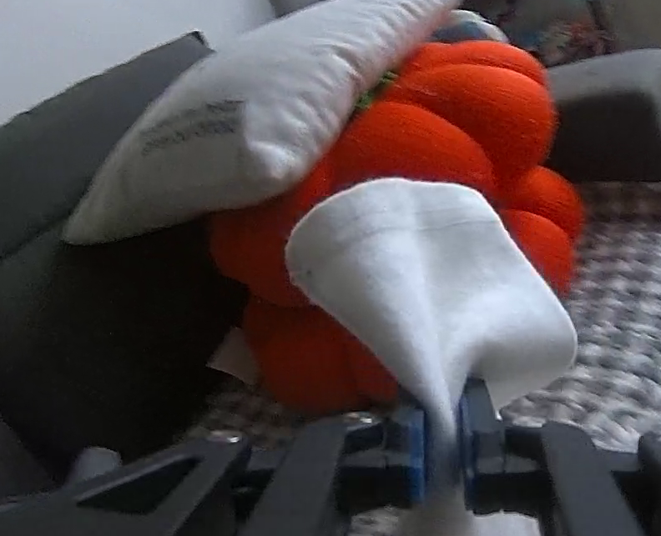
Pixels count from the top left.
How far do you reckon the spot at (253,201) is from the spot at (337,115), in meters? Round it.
approx 0.10m
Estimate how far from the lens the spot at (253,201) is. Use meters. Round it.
Looks like 0.50m.
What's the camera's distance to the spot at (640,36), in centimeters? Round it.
The camera is 183cm from the spot at (640,36).
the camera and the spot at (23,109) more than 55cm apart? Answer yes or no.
yes
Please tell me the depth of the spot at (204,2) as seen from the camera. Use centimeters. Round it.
It's roughly 117cm from the lens.
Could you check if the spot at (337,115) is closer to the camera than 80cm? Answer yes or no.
yes
